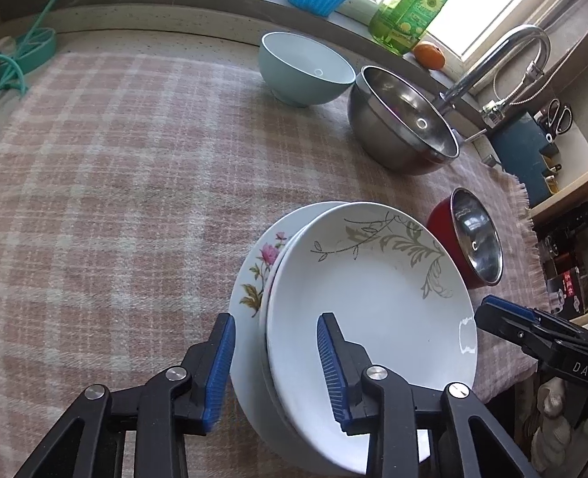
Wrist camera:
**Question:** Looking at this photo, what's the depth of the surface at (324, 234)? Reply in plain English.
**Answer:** The estimated depth of the surface at (324, 234) from the camera is 176 millimeters.

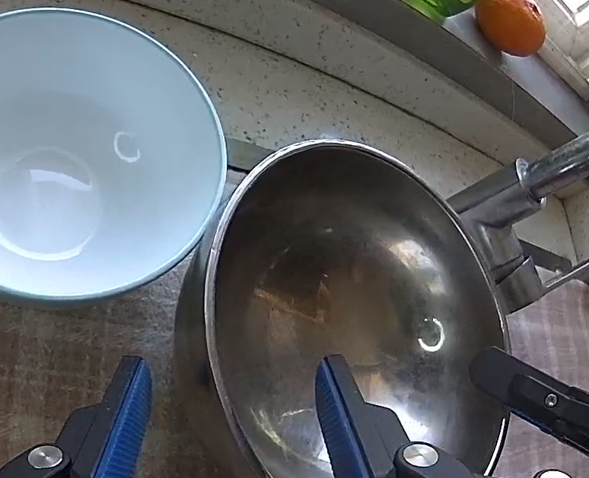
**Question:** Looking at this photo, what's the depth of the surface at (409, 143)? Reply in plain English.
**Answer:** The estimated depth of the surface at (409, 143) from the camera is 389 millimeters.

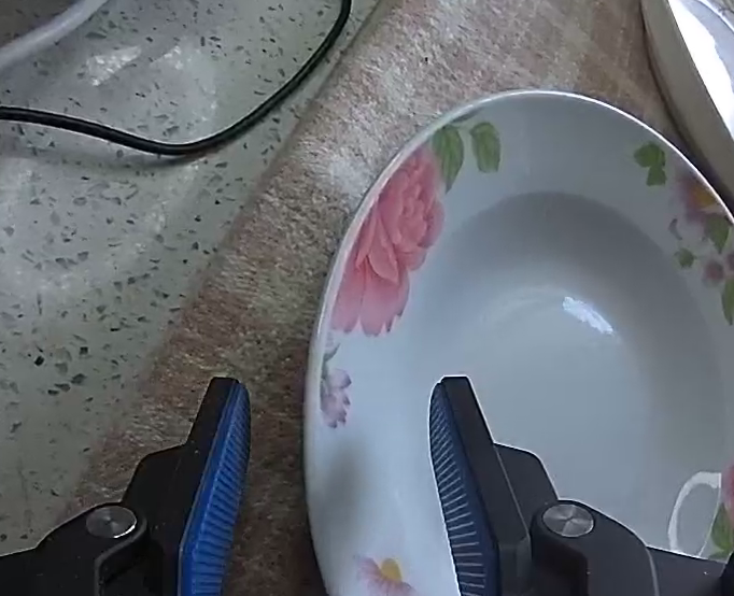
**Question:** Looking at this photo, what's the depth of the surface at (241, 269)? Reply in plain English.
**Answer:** The estimated depth of the surface at (241, 269) from the camera is 145 millimeters.

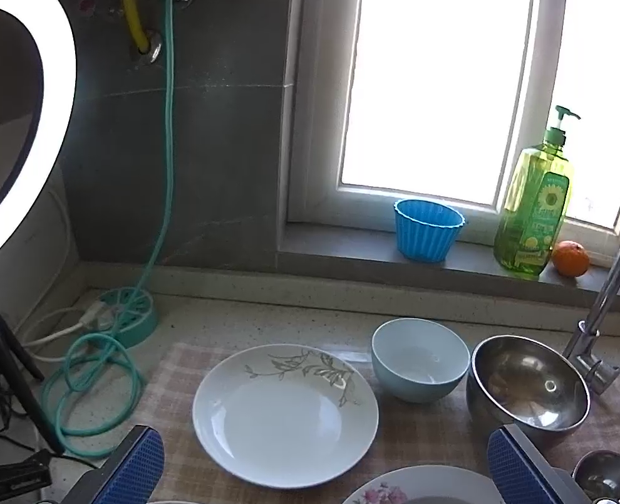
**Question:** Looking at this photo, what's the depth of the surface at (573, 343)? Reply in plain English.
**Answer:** The estimated depth of the surface at (573, 343) from the camera is 430 millimeters.

